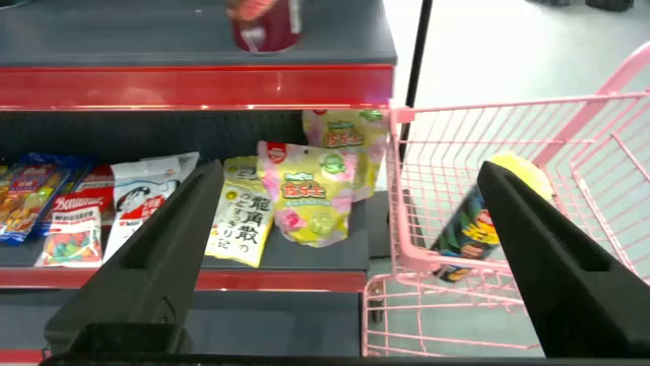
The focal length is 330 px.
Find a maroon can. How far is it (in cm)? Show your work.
Pixel: (267, 21)
Edges: (234, 26), (301, 26)
Apparent span = 301 - 234 = 67 px
Physical span ≈ 6.0 cm
Distance = focal length · physical span / apparent span = 330 · 6.0 / 67 = 29.6 cm
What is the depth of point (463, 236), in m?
0.421
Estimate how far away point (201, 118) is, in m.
0.727
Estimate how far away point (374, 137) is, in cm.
64.6
